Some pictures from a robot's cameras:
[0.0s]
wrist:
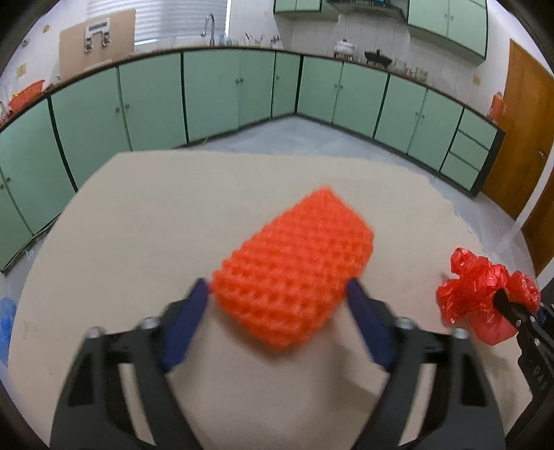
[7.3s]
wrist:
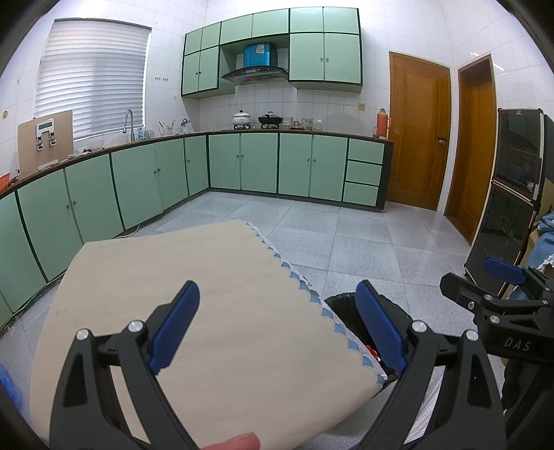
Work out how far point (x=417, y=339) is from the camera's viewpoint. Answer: roughly 2.4in
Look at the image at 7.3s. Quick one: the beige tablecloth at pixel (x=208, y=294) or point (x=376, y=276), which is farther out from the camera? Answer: point (x=376, y=276)
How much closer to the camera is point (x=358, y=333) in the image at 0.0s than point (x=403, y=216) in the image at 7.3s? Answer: 78.6in
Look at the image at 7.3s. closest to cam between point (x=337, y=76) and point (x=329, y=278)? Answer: point (x=329, y=278)
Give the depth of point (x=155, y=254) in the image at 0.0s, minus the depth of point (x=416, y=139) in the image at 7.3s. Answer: -77.7in
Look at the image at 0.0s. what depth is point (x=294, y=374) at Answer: roughly 4.2in
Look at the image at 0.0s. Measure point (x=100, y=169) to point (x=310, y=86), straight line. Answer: roughly 88.9in
